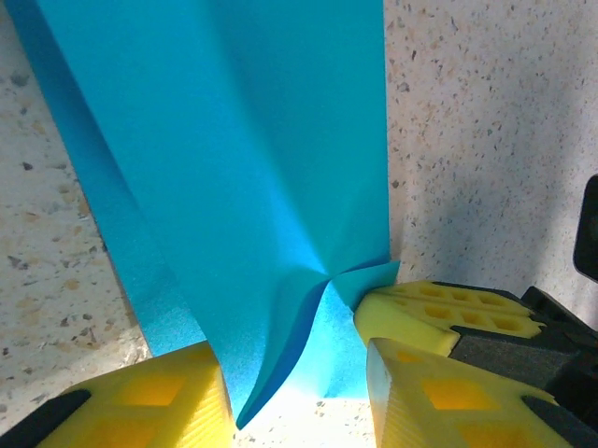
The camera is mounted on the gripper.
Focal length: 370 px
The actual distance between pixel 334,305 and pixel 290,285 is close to 2.7 cm.
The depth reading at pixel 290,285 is 12.4 cm.
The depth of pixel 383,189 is 14.0 cm.
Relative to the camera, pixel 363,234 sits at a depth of 13.9 cm.
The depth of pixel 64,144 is 7.7 cm.
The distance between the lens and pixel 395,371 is 7.2 cm.
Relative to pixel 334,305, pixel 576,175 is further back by 13.0 cm.
